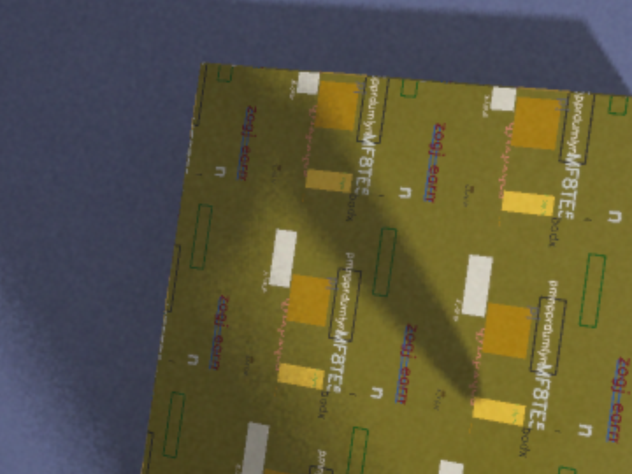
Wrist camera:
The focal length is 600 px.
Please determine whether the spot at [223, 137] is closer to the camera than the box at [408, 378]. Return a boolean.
False

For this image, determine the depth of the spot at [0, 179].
Approx. 10.1 in.

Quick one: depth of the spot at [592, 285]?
Approx. 5.6 in.

